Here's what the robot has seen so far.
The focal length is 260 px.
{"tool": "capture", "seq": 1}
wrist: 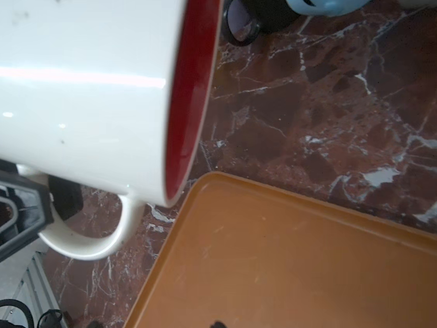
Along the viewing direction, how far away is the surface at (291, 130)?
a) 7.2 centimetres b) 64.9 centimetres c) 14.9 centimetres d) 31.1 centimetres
d)
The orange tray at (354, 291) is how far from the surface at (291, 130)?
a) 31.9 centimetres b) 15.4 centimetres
b)
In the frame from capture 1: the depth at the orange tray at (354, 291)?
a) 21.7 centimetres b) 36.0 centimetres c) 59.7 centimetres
a)
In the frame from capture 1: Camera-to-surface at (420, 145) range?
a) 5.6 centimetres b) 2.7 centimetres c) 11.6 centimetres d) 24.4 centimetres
d)
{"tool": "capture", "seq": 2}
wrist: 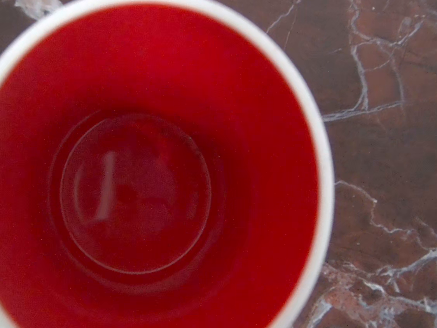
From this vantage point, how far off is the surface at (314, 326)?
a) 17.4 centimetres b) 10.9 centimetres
a)
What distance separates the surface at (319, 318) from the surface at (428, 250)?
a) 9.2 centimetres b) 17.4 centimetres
a)
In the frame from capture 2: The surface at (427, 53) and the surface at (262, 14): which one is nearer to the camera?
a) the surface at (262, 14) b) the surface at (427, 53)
a)
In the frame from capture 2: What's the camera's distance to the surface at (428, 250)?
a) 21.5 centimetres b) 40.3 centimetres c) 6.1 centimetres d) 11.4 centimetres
a)
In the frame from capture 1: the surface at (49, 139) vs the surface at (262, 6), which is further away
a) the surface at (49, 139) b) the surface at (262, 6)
b)
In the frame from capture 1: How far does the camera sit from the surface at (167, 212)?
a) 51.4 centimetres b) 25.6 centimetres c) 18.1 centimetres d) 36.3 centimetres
d)
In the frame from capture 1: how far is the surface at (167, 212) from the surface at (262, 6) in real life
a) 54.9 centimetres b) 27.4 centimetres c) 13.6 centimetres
b)
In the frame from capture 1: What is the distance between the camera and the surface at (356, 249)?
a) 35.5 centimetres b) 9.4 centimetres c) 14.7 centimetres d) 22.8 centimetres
d)
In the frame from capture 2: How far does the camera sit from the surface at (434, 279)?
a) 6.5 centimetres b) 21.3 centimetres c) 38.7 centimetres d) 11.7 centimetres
b)
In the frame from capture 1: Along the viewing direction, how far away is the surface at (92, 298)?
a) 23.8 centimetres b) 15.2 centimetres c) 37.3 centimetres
c)
